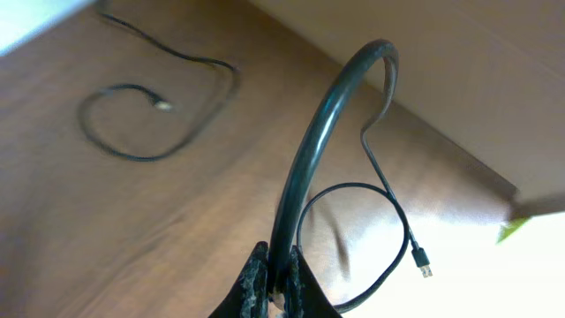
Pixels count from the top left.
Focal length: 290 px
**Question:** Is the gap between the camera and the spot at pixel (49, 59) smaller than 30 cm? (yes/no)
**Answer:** No.

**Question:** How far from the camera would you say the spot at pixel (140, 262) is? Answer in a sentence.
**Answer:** It's 37.6 cm away.

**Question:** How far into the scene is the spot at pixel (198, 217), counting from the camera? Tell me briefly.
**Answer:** 40.4 cm, roughly.

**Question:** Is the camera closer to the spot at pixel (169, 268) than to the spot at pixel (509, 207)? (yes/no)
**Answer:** Yes.

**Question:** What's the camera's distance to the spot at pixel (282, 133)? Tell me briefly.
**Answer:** About 46.4 cm.

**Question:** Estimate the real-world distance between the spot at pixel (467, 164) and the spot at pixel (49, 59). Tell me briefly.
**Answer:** Best guess: 72.2 cm.

